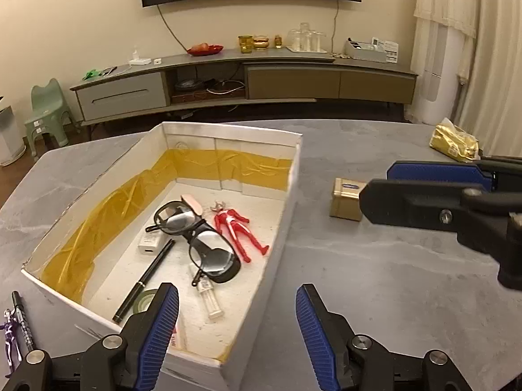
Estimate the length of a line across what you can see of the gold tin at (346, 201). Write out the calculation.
True span ≈ 6.1 cm
Edges: (344, 219), (350, 179)
Span in pixels = √((350 - 344)² + (219 - 179)²) = 40 px
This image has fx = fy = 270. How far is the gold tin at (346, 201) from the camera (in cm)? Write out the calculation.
Depth = focal length · true span / span in pixels = 270 · 6.1 / 40 = 41.2 cm
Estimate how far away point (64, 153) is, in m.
0.65
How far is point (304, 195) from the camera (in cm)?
44.4
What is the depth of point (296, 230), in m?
0.39
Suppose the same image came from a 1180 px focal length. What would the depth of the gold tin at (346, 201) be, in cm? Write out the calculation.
Depth = focal length · true span / span in pixels = 1180 · 6.1 / 40 = 179.9 cm
